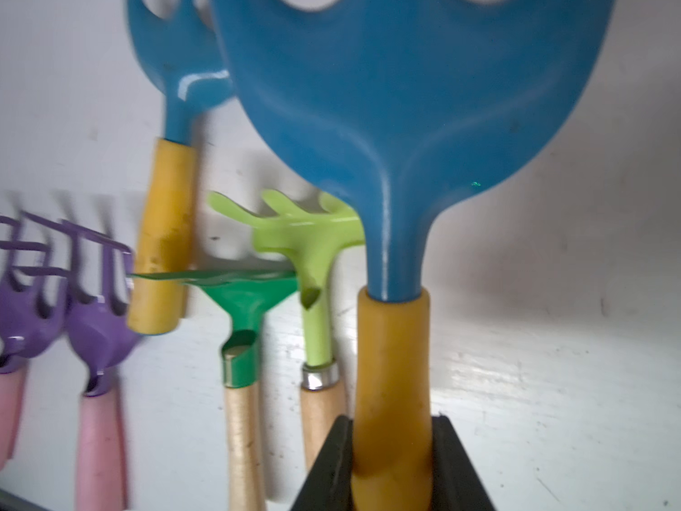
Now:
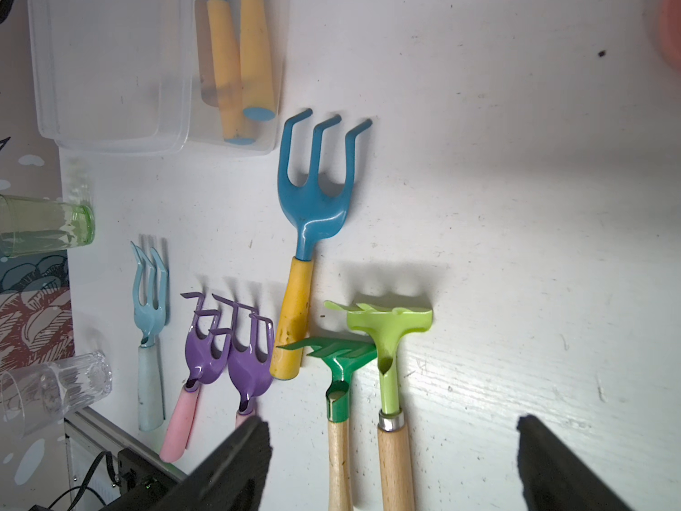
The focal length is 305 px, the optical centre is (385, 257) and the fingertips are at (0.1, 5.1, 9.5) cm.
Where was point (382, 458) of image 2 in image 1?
[306, 429]
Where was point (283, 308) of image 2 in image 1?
[145, 221]
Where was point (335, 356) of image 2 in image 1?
[234, 291]
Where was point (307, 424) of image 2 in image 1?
[197, 399]
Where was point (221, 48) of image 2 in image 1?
out of view
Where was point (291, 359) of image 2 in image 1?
[163, 301]
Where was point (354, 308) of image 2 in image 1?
[263, 213]
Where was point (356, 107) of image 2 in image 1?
out of view
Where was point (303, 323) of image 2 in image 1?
[182, 248]
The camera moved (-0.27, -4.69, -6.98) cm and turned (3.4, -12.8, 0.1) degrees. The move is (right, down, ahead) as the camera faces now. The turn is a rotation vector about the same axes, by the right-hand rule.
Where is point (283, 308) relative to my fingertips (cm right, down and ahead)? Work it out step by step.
Same point in image 1: (145, 221)
Lens distortion: small, but non-square pixels can throw off triangulation
Depth ~ 25.6 cm
Right of the camera ~ -8.6 cm
Down from the camera ~ 3.9 cm
Offset = (right, down, depth) - fingertips = (-8.6, 3.9, 25.6) - (0.1, 5.1, 9.5) = (-8.7, -1.2, 16.1) cm
If I closed now, would that point be between the fingertips? no
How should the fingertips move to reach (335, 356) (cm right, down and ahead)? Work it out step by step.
Same point in image 1: (234, 291)
Lens distortion: small, but non-square pixels can throw off triangulation
Depth ~ 24.4 cm
Right of the camera ~ -4.0 cm
Down from the camera ~ 7.4 cm
Offset = (right, down, depth) - fingertips = (-4.0, 7.4, 24.4) - (0.1, 5.1, 9.5) = (-4.1, 2.3, 14.9) cm
If I closed now, would that point be between the fingertips? no
